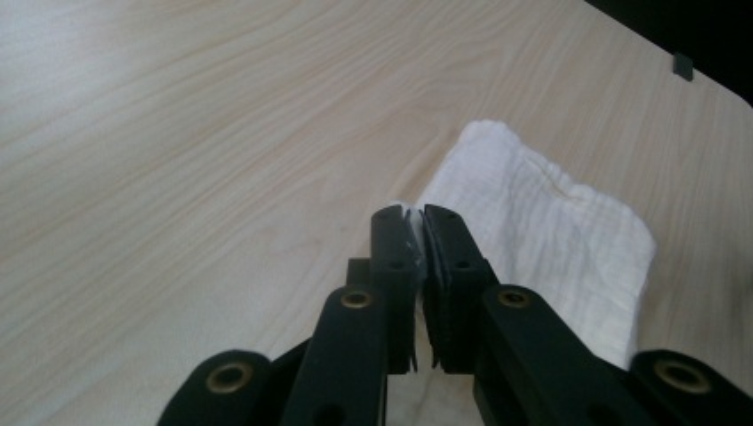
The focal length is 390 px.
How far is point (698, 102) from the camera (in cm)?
36.9
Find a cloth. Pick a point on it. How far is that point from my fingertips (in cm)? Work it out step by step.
Where the fingertips would meet: pixel (409, 238), depth ≈ 11.4 cm
Cloth: pixel (563, 240), depth ≈ 21.1 cm
Forward = object depth − fingertip depth = 21.1 − 11.4 = 9.7 cm
Right of the fingertips ≈ 9.3 cm
Down from the fingertips ≈ 0.7 cm
Distance = √(forward² + right² + down²) = √(9.7² + 9.3² + 0.7²) = 13.5 cm
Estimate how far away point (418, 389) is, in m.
0.16
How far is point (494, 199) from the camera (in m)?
0.20
